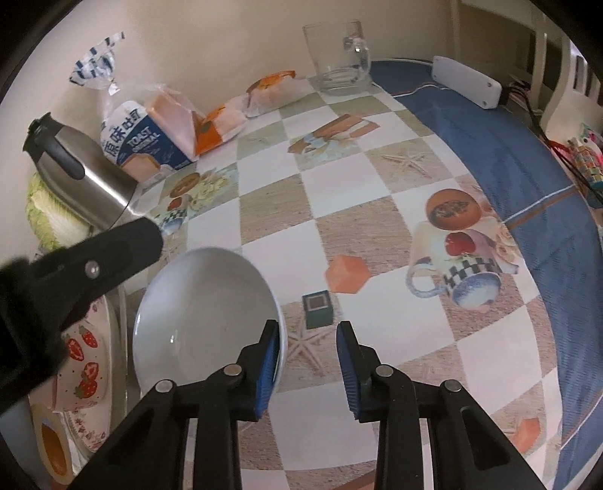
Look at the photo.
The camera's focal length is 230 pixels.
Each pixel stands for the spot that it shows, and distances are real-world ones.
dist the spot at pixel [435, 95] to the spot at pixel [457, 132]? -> approximately 9.2 centimeters
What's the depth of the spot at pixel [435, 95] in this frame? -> approximately 21.5 centimeters
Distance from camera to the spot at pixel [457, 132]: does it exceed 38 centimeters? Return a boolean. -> false
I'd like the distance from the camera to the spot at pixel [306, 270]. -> approximately 17.0 centimeters
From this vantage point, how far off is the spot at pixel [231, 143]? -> approximately 27.6 centimeters
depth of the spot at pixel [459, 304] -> approximately 12.9 centimeters
